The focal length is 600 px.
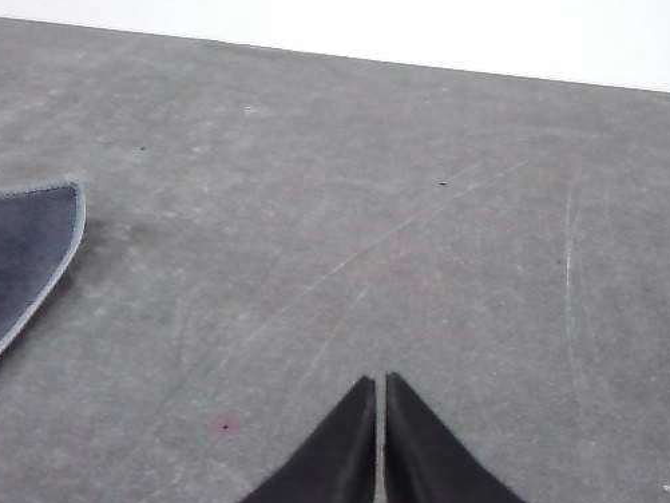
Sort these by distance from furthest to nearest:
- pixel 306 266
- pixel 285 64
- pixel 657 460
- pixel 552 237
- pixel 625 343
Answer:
pixel 285 64
pixel 552 237
pixel 306 266
pixel 625 343
pixel 657 460

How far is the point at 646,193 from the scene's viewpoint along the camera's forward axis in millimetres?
454

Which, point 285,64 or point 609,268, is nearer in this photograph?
point 609,268

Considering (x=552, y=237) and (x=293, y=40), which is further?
(x=293, y=40)

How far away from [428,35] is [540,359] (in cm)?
48.2

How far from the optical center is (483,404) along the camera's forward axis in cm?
27.0

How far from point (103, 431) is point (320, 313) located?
11.4cm

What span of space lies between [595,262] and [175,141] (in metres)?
0.32

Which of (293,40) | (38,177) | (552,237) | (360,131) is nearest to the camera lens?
(552,237)

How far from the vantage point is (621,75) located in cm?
66.8

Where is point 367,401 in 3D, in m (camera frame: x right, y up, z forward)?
(0.006, -0.027, 0.110)

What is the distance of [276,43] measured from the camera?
70.3 cm

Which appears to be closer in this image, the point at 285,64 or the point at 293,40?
the point at 285,64

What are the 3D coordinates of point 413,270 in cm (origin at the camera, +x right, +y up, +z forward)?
(4.7, -1.1, 35.4)

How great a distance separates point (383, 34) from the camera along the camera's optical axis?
0.68 meters

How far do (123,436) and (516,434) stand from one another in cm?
16.2

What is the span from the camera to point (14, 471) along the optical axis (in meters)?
0.23

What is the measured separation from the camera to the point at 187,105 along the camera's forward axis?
542mm

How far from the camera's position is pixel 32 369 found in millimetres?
277

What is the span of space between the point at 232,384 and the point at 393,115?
0.35 m

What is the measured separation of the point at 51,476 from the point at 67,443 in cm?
1.5

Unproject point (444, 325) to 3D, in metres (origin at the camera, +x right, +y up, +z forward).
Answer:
(0.058, -0.039, 0.314)

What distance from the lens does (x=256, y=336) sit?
301mm
